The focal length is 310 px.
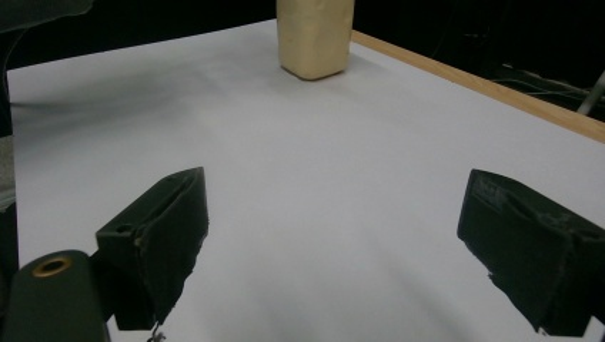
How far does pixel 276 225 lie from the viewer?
0.241 m

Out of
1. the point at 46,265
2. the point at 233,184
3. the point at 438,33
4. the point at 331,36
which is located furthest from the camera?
the point at 438,33

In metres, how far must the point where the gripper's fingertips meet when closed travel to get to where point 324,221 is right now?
0.136

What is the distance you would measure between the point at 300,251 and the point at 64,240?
6.97 inches

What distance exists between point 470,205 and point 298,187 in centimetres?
19.1

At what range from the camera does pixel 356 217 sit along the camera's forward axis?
24.7 centimetres

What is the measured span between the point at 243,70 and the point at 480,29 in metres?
1.496

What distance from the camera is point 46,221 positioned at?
245mm

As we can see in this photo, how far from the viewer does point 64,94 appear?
403mm

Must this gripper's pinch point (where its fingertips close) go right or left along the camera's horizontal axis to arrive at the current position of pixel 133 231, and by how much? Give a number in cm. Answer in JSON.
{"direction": "left", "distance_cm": 4.3}

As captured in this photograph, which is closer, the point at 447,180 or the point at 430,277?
the point at 430,277

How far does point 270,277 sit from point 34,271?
161mm

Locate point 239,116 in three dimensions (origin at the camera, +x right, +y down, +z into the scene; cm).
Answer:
(-7.3, -6.4, 36.2)

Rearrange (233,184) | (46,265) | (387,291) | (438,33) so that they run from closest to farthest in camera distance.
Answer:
(46,265), (387,291), (233,184), (438,33)

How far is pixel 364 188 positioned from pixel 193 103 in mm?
243

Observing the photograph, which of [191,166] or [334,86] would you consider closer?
[191,166]

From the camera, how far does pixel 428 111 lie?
37.0 centimetres

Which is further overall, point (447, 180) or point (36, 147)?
point (36, 147)

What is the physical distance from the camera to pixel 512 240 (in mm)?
74

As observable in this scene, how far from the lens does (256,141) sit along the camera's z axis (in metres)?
0.324

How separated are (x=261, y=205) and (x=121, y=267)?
0.194m

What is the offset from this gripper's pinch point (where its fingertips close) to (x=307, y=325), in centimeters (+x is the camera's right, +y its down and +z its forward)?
(-0.6, 8.6, 7.2)

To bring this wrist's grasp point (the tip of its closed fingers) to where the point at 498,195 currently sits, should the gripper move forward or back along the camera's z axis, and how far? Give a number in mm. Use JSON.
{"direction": "back", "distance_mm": 34}

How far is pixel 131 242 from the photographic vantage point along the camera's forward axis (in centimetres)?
6.1

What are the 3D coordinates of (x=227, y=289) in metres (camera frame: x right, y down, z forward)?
(-0.048, 0.078, 0.202)

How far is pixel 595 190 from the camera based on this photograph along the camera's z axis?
27.0 cm

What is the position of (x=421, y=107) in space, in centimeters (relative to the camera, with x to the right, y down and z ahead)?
(14.6, -7.7, 37.8)
